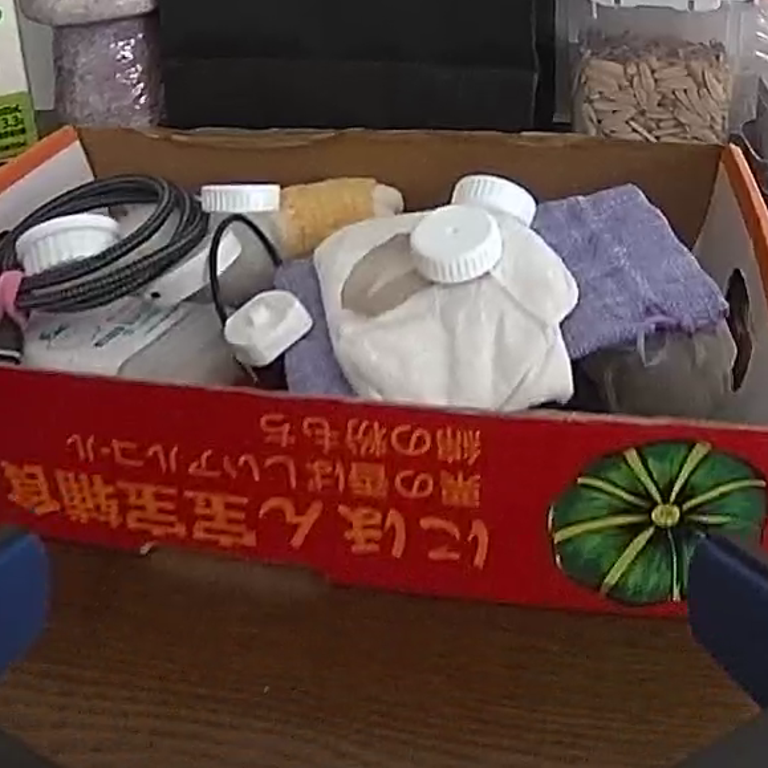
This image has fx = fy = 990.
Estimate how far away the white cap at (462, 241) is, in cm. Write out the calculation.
True size ≈ 3.0 cm
Edge pixels: (413, 254), (500, 232)
Size in the image = √((500 - 413)² + (254 - 232)²) = 90 px
Depth = focal length · true size / size in the image = 990 · 3.0 / 90 = 33.0 cm
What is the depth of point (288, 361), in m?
0.326
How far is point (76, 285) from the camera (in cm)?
33.9
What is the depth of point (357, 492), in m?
0.268
